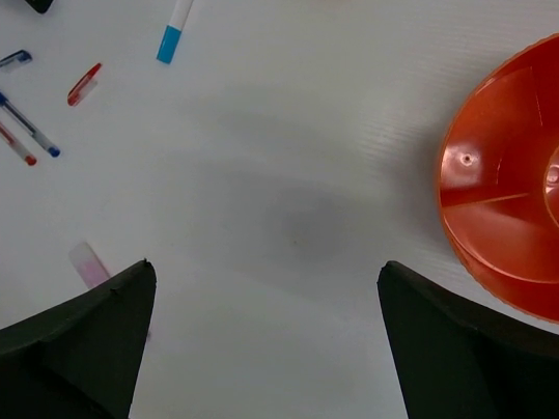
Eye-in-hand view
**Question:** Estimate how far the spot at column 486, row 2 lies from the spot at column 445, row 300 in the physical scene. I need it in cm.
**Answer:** Just about 26.4 centimeters.

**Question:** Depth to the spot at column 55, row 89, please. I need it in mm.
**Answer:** Its depth is about 397 millimeters.

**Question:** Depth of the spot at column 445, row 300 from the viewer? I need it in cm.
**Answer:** The spot at column 445, row 300 sits about 10.4 centimeters away.

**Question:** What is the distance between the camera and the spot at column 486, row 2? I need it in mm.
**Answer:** About 282 millimeters from the camera.

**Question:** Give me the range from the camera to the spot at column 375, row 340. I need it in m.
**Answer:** The spot at column 375, row 340 sits about 0.333 meters away.

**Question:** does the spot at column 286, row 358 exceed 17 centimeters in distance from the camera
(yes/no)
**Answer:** Yes

